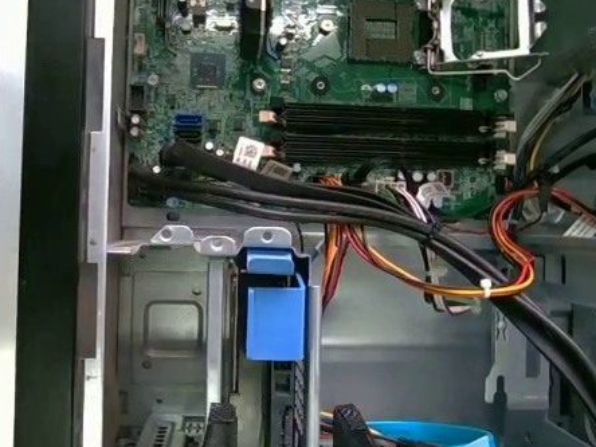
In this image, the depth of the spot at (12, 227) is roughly 32.6 cm.
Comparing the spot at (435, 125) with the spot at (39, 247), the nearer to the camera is the spot at (39, 247).
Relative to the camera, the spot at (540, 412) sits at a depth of 31.7 cm.
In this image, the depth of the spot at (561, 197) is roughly 31.5 cm.
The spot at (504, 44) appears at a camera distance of 34.8 cm.
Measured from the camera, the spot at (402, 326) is 36.0 cm away.
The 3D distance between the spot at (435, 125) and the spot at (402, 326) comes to 13.3 cm.
